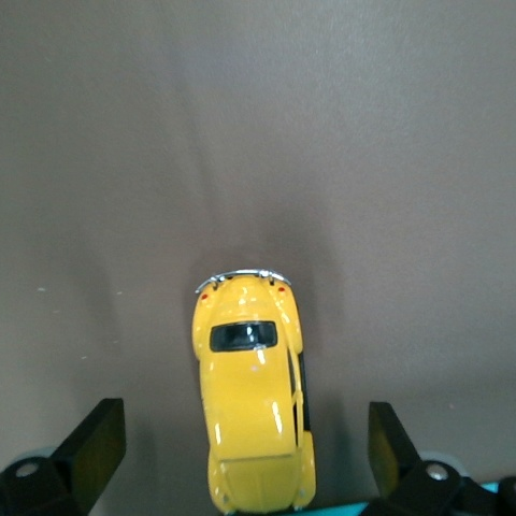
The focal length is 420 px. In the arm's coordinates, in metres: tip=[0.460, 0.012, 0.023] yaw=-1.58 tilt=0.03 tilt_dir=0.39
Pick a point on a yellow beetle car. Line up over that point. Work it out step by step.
Yellow beetle car: at (245, 327)
Going straight down, the gripper lands at: (250, 411)
Offset right in the picture ≈ 0.000 m
Offset up in the picture ≈ 0.036 m
Picture right, in the arm's axes = (cos(yaw), sin(yaw)) = (cos(-1.58), sin(-1.58)) = (-0.009, -1.000)
Picture up, in the arm's axes = (-sin(yaw), cos(yaw)) = (1.000, -0.009)
Move = offset right · picture right + offset up · picture up = 0.000 · (-0.009, -1.000) + 0.036 · (1.000, -0.009) = (0.036, 0.000) m
New position = tip + move = (0.460, 0.012) + (0.036, 0.000) = (0.496, 0.012) m
Length of the move = √(0.036² + 0.000²) = 0.036 m
Lined up already (within 0.02 m)? 0.036 ≥ 0.02, so no
